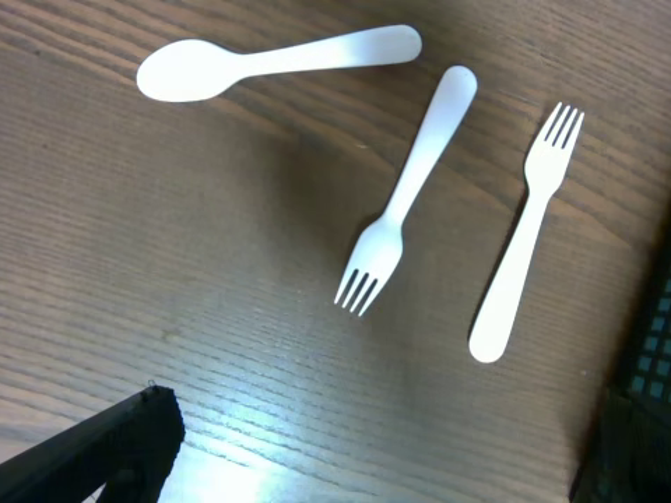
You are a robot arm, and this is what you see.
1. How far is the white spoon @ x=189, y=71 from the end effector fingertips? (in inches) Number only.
9.0
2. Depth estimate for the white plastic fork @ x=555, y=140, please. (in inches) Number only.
11.2
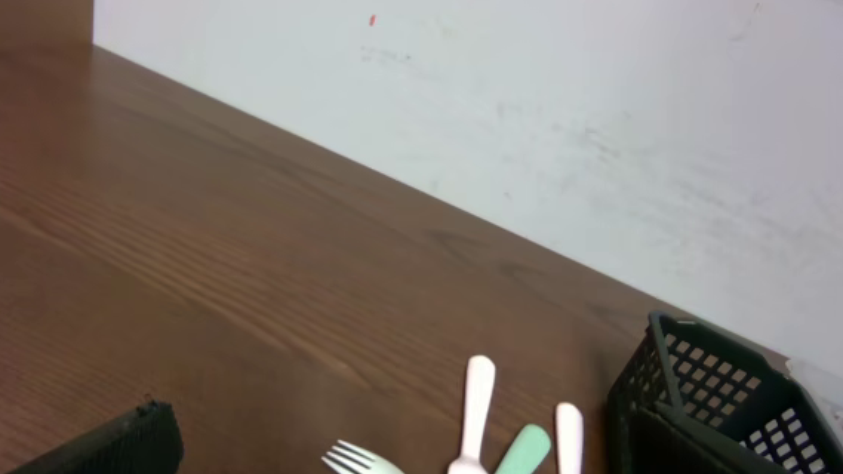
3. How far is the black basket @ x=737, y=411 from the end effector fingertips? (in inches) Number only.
15.1
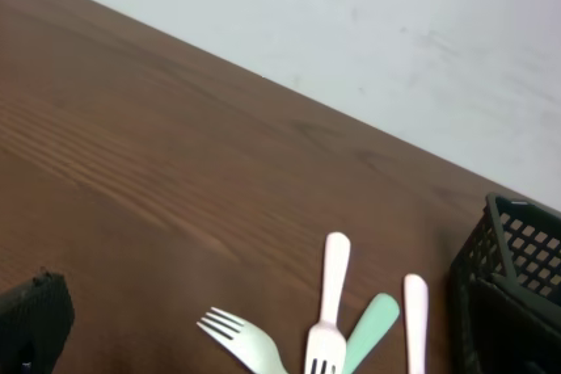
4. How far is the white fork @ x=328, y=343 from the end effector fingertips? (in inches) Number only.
9.2
